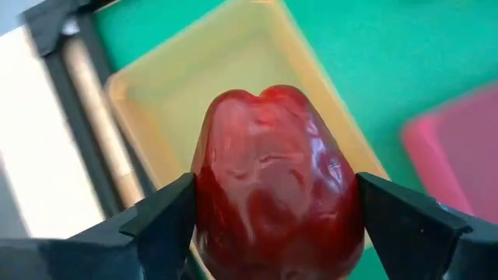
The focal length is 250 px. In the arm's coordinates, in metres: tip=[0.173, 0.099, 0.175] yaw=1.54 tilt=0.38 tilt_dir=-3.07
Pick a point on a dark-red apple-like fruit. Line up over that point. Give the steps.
Dark-red apple-like fruit: at (274, 179)
Going straight down, the gripper lands at: (274, 186)
Error right in the image ≈ -0.001 m
Error up in the image ≈ 0.007 m
Image right, in the arm's axes = (cos(yaw), sin(yaw)) = (cos(1.54), sin(1.54)) = (0.031, 1.000)
Image up, in the arm's axes = (-sin(yaw), cos(yaw)) = (-1.000, 0.031)
Move = error right × image right + error up × image up = -0.001 × (0.031, 1.000) + 0.007 × (-1.000, 0.031) = (-0.007, -0.001) m
Goal = tip + move = (0.173, 0.099) + (-0.007, -0.001) = (0.166, 0.098) m
Length of the move = √((-0.007)² + (-0.001)²) = 0.007 m
Lined up before the move (within 0.02 m)? 0.007 < 0.02, so yes
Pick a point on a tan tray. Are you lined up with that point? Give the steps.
Tan tray: at (168, 101)
Going straight down, the gripper lands at: (274, 186)
Error right in the image ≈ -0.118 m
Error up in the image ≈ 0.075 m
Image right, in the arm's axes = (cos(yaw), sin(yaw)) = (cos(1.54), sin(1.54)) = (0.031, 1.000)
Image up, in the arm's axes = (-sin(yaw), cos(yaw)) = (-1.000, 0.031)
Move = error right × image right + error up × image up = -0.118 × (0.031, 1.000) + 0.075 × (-1.000, 0.031) = (-0.079, -0.116) m
Goal = tip + move = (0.173, 0.099) + (-0.079, -0.116) = (0.094, -0.017) m
Length of the move = √((-0.079)² + (-0.116)²) = 0.140 m
Lined up (within 0.02 m)? 0.140 ≥ 0.02, so no
